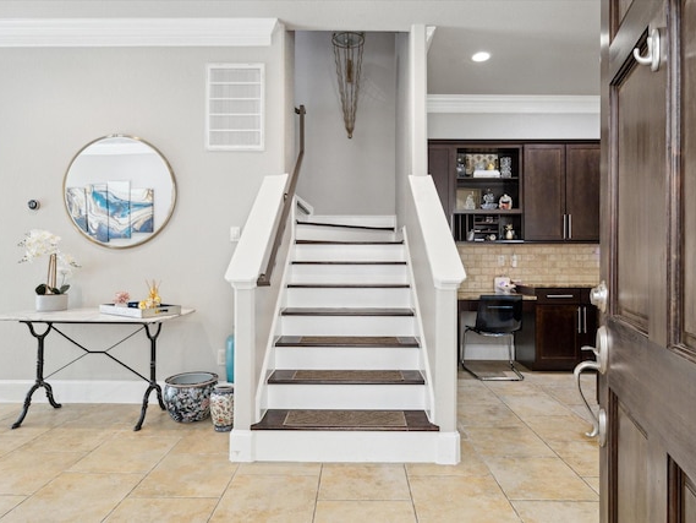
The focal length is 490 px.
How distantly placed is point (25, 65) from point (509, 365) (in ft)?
17.0

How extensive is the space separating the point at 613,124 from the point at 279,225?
2.61 metres

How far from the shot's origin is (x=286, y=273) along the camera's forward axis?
4003 mm

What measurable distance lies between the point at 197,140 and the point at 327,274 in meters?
1.47

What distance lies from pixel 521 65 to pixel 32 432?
4.87m

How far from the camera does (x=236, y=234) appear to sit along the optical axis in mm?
3837

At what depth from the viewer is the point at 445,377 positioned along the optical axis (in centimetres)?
265

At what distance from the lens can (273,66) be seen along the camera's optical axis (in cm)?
386

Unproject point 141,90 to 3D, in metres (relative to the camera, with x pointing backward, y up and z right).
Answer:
(-3.87, 1.33, -1.61)

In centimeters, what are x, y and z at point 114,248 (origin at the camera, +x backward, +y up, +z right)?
(-387, 10, -182)

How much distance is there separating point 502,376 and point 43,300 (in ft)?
12.9

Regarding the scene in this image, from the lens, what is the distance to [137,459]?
108 inches

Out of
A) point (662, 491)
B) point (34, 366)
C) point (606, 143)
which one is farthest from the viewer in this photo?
point (34, 366)

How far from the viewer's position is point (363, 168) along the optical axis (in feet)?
18.4

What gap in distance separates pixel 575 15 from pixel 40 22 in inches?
157

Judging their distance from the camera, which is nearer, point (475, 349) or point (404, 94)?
point (404, 94)

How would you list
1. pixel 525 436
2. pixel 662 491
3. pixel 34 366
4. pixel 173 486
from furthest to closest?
pixel 34 366, pixel 525 436, pixel 173 486, pixel 662 491

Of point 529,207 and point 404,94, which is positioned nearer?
point 404,94

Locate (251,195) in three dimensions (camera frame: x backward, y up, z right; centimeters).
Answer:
(-386, 52, -75)

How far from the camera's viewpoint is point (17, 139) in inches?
152

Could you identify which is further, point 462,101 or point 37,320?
point 462,101

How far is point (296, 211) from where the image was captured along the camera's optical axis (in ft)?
16.2

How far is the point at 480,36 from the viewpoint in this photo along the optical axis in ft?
13.0
